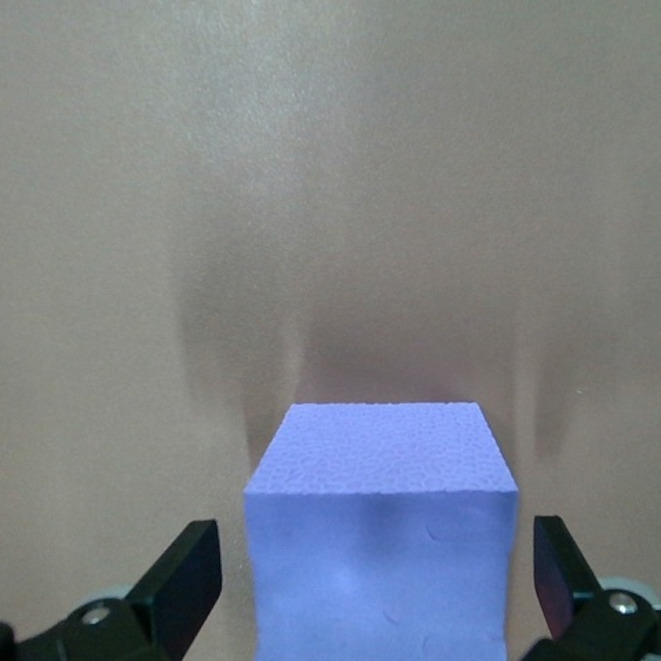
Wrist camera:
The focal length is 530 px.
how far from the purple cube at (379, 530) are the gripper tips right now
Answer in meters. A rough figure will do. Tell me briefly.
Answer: My estimate: 0.05 meters.
